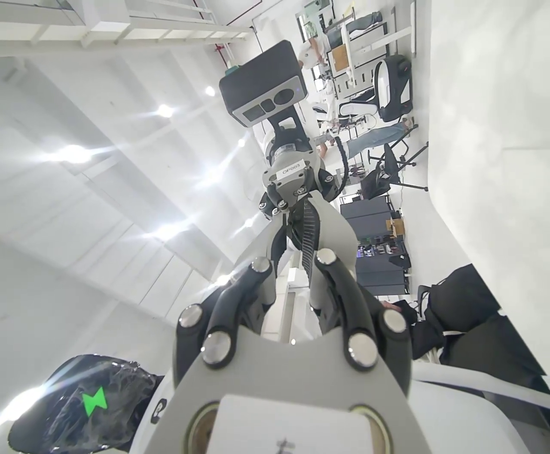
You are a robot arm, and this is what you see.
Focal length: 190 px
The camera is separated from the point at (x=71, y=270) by 3.07 meters.
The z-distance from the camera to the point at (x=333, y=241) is 0.10 meters.
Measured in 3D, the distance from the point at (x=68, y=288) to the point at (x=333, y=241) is 4.83 meters.
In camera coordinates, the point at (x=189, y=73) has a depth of 4.76 meters.
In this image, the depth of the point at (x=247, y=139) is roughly 5.89 meters.
